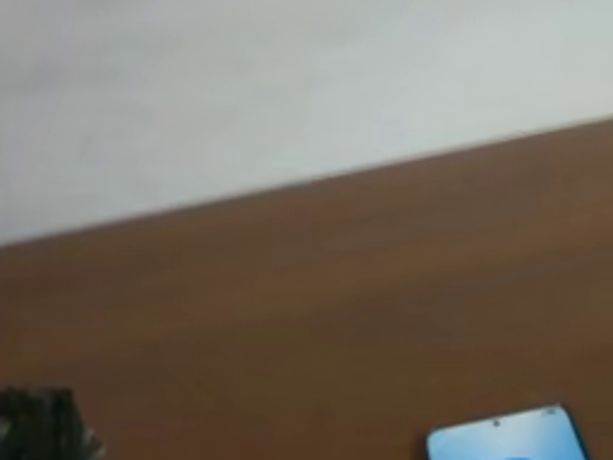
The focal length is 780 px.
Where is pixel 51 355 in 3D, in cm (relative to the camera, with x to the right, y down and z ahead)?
(-14.8, 7.4, 51.5)

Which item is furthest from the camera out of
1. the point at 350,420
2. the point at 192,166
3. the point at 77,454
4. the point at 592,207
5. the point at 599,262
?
the point at 192,166

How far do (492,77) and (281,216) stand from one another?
0.198 metres

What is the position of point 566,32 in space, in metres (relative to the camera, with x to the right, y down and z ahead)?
(0.206, -0.158, 0.587)

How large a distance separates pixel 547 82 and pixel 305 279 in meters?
0.260

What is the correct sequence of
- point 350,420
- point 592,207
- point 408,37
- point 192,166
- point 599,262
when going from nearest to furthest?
point 350,420
point 599,262
point 592,207
point 408,37
point 192,166

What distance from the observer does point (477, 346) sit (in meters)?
0.446

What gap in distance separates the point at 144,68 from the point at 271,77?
0.087m

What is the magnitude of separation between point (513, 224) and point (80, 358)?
0.289 metres

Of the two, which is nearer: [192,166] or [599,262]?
[599,262]

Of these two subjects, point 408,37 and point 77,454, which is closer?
point 77,454

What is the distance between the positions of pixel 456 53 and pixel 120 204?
0.279m

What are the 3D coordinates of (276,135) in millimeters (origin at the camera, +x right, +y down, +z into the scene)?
(-21, -73, 610)

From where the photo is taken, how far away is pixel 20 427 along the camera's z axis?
0.306 ft

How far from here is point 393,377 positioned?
44.1 cm

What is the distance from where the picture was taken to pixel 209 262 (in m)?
0.565

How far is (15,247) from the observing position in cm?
62.5

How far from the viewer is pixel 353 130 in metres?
0.615

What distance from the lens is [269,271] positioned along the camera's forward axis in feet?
1.784

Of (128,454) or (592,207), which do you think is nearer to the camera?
(128,454)

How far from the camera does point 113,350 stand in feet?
1.664

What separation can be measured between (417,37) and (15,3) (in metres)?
0.271

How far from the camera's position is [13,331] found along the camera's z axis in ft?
1.781
